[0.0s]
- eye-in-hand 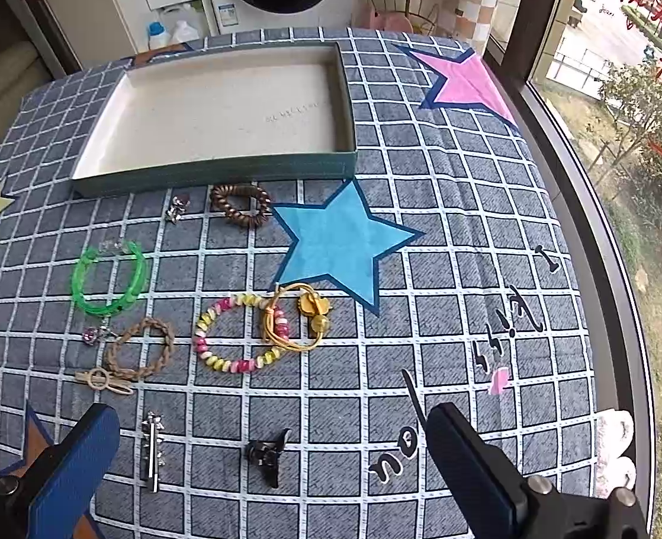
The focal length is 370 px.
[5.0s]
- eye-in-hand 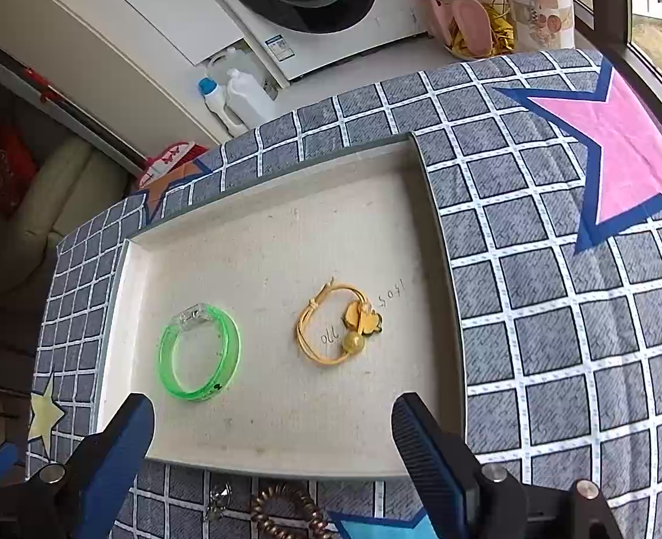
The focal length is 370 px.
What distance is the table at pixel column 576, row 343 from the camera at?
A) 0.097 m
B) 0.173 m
B
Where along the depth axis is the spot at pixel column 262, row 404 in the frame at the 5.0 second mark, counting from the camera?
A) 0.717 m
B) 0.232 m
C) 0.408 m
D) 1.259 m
B
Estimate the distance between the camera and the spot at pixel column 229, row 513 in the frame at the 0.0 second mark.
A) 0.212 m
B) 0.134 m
A
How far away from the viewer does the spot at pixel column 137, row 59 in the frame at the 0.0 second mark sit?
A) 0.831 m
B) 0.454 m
B
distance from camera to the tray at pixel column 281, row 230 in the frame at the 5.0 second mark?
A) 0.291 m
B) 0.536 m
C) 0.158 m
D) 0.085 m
A
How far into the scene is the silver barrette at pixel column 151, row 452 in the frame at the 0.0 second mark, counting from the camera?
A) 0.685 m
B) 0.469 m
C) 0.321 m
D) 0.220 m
D
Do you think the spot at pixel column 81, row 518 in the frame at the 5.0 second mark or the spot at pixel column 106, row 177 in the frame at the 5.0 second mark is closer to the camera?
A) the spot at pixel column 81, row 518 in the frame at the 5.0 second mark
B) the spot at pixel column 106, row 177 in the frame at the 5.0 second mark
A
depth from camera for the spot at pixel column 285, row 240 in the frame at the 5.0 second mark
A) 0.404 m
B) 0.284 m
B
